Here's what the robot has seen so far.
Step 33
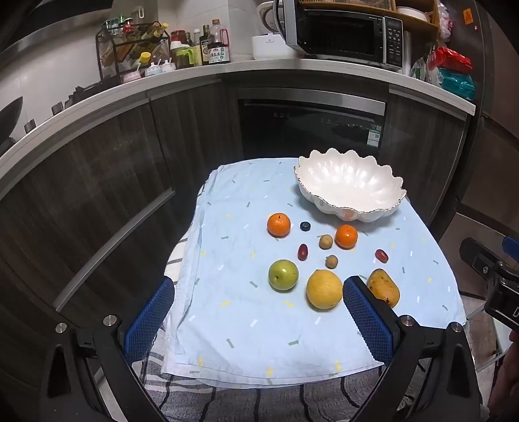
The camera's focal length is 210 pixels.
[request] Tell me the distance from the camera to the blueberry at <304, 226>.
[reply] Around 412 millimetres
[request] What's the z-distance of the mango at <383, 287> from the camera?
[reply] Around 260 millimetres
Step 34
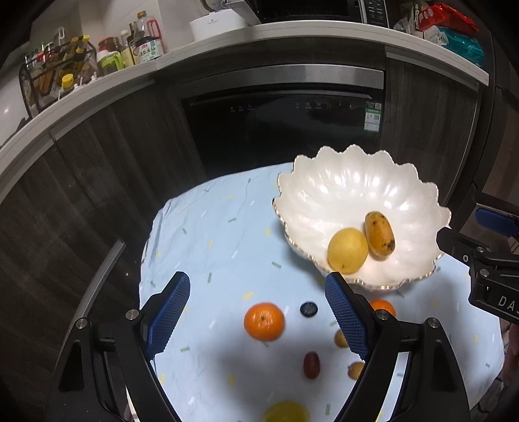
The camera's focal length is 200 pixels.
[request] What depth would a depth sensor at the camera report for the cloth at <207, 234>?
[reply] Around 334 millimetres
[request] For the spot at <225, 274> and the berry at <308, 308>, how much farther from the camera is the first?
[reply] Around 61 millimetres
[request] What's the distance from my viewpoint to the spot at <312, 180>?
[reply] Around 337 millimetres
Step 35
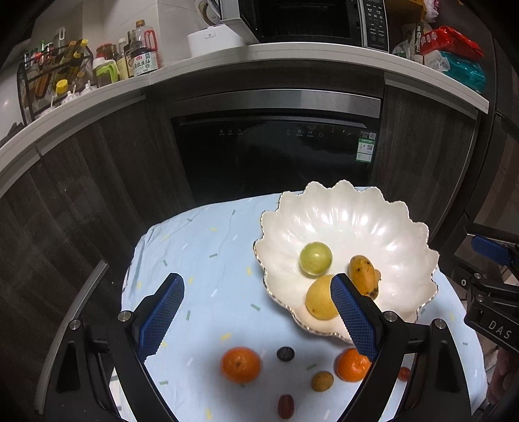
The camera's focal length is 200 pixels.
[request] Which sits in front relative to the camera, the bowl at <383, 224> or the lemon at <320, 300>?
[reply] The lemon
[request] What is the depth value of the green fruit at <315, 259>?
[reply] Around 255 millimetres
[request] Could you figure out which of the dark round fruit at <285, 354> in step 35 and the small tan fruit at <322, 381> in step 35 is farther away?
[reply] The dark round fruit
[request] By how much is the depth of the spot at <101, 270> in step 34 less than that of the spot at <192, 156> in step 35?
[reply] 216 millimetres
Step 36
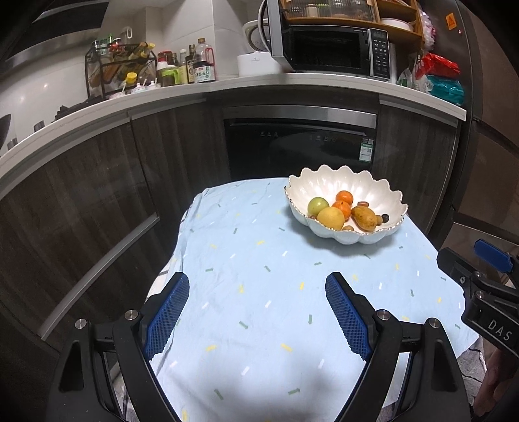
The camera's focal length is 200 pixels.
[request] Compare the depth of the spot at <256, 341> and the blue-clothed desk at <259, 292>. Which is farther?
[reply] The blue-clothed desk at <259, 292>
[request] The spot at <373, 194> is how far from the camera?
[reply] Around 454 millimetres
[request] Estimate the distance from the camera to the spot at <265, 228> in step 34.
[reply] Around 328 millimetres
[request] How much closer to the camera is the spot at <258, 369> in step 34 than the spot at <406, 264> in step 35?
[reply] 68 millimetres
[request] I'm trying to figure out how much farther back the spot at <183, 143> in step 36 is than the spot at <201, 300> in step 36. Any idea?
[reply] Around 353 millimetres
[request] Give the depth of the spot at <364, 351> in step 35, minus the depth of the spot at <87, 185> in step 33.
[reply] -321 millimetres
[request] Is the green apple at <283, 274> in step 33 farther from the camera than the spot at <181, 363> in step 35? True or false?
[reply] True
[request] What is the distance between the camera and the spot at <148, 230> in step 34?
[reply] Around 548 millimetres
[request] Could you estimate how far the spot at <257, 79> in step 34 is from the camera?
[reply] Around 421 millimetres
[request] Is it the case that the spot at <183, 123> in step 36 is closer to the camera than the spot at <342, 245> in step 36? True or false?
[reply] False
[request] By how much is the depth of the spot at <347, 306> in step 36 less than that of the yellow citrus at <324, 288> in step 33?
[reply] 179 millimetres
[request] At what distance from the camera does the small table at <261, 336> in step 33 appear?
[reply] Around 252 millimetres
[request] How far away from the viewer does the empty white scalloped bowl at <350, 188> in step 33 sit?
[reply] Around 518 millimetres
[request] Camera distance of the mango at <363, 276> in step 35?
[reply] Around 222 millimetres
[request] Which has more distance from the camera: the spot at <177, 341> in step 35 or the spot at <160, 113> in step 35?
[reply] The spot at <160, 113> in step 35
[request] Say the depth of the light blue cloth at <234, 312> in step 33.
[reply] Around 284 millimetres
